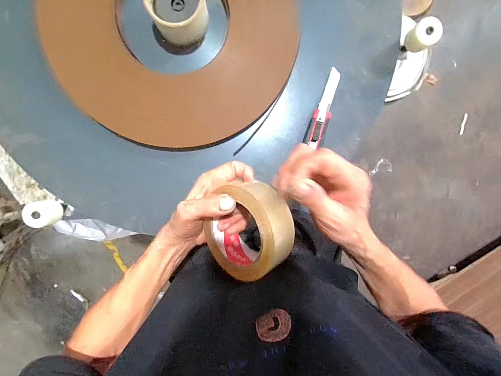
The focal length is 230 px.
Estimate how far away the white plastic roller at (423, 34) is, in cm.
36.4
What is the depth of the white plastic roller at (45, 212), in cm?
38.3
